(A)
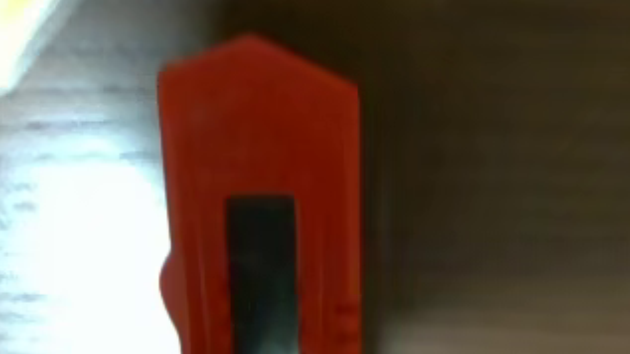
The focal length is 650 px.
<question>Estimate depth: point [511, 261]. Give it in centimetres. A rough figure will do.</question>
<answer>10</answer>
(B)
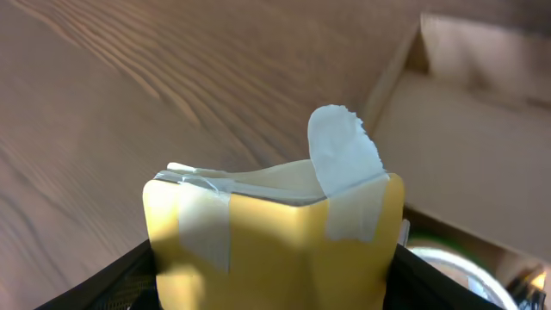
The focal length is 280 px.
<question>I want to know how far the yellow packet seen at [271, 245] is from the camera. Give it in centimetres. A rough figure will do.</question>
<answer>8</answer>
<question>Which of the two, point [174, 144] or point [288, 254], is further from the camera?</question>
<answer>point [174, 144]</answer>
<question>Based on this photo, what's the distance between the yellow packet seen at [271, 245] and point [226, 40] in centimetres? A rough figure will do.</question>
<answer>26</answer>
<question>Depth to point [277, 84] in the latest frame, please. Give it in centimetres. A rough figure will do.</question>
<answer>27</answer>
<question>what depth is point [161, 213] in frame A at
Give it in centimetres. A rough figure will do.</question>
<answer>10</answer>
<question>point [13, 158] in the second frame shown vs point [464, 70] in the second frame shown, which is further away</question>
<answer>point [13, 158] in the second frame shown</answer>
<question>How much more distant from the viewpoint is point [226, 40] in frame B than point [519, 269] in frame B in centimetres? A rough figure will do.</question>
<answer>9</answer>
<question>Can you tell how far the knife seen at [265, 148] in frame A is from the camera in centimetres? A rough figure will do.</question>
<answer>7</answer>
